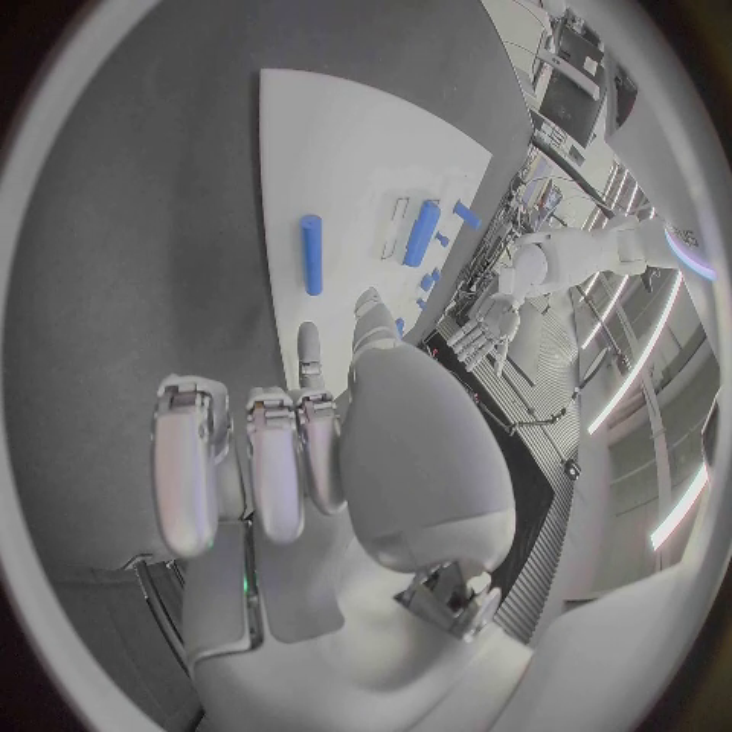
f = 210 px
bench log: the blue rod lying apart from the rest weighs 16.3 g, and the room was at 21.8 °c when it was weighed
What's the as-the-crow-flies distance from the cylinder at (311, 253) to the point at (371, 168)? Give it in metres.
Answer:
0.073
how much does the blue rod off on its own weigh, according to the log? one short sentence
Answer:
it weighs 16.3 g.
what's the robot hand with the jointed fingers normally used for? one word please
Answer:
grasping
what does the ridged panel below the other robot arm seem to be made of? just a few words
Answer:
looks like grey metal or plastic
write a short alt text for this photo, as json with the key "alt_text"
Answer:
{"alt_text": "fisheye view from a robot's wrist, with its fingers reaching toward blue pieces on a white surface"}
